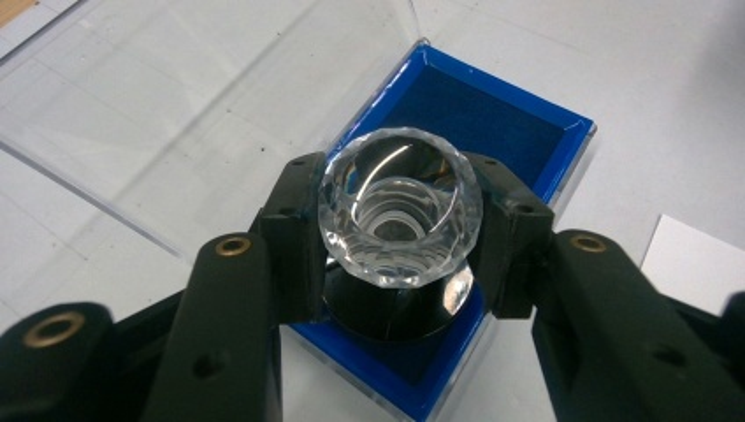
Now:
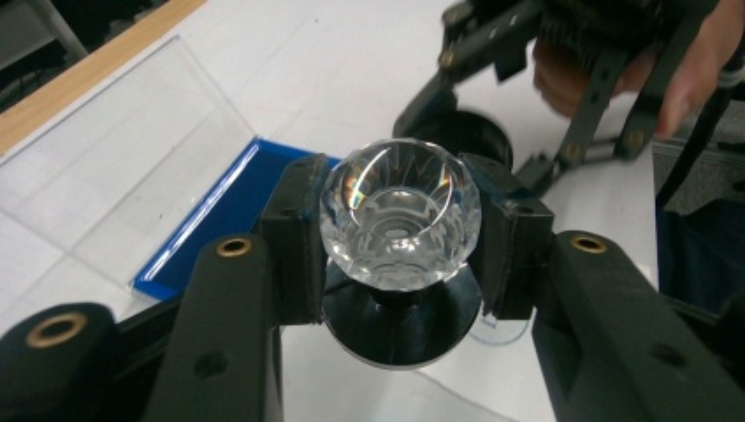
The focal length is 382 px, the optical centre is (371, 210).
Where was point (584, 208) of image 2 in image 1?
out of view
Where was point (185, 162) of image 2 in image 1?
[299, 62]
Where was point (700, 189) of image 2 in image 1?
out of view
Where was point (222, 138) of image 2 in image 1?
[354, 28]
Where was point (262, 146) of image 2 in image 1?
[429, 57]
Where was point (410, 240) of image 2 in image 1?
moved
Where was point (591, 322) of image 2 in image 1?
on the gripper
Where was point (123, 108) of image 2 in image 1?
out of view
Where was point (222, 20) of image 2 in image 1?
out of view
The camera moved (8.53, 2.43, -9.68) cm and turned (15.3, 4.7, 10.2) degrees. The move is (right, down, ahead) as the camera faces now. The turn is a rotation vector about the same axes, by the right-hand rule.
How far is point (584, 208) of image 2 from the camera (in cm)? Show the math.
Match in image 1: out of view, so can't triangulate
Estimated depth ≈ 24.6 cm
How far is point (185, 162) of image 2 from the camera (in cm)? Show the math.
Match in image 1: (299, 62)
Lens distortion: small
Corrected for the turn = (299, 62) rotated by (-15.3, -4.7, -10.2) degrees = (256, 185)
Shift in x = 256 − 185 = 71 px
Pixels from centre = 256 − 371 = -115 px
Depth = (focal length × move right − pixels from centre × move ahead) / shift = (382 × 8.53 − (-115) × (-9.68)) / 71 = (3258.46 − 1113.2) / 71 = 2145.26 / 71 = 30.2 cm
